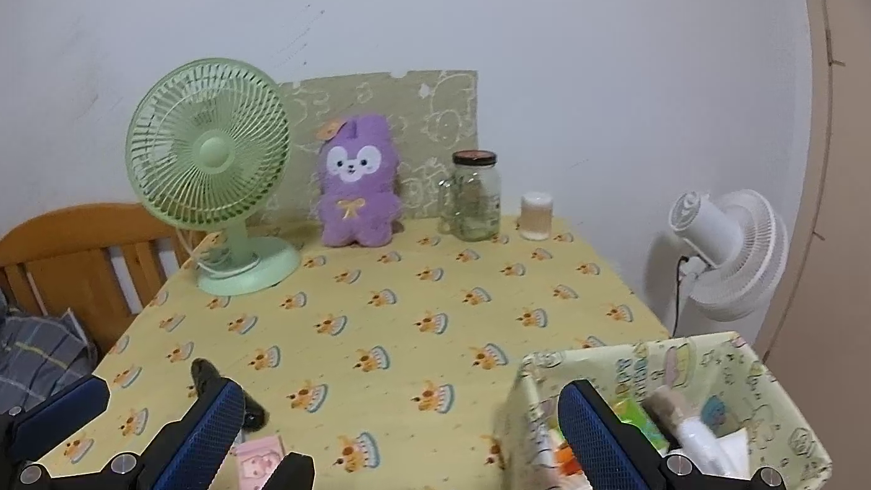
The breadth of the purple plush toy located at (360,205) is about 120 mm.
